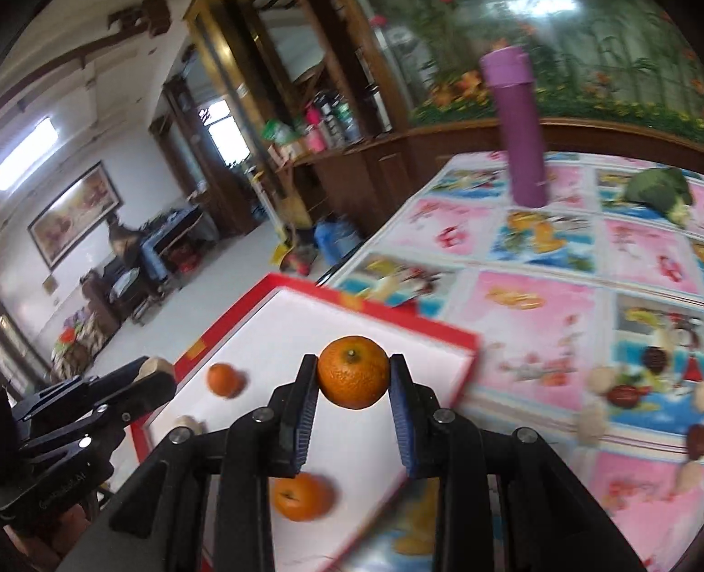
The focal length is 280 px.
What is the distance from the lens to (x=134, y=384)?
0.352 feet

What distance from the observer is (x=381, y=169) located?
1404 millimetres

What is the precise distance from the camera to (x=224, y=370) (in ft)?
0.755

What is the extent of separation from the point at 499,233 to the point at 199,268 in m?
3.683

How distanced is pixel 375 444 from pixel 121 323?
173.25 inches

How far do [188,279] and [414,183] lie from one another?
2.997m

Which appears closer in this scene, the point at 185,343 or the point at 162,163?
the point at 185,343

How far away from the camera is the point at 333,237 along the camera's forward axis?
5.575 feet

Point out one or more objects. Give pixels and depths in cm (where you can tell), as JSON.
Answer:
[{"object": "patterned tablecloth", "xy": [536, 311], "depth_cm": 20.4}, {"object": "orange", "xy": [353, 378], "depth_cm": 10.2}, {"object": "small beige fruit", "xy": [188, 423]}]

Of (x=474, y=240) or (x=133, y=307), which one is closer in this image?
(x=474, y=240)

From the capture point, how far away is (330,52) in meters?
1.130

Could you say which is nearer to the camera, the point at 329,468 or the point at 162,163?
the point at 329,468

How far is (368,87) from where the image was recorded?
50.46 inches

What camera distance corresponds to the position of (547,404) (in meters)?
0.143

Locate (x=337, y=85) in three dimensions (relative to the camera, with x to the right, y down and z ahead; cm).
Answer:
(-8.0, -113.8, 129.2)

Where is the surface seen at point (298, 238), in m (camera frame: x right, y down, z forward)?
(-0.443, -0.396, 2.277)

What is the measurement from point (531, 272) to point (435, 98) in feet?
4.183

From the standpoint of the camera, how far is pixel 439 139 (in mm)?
1179
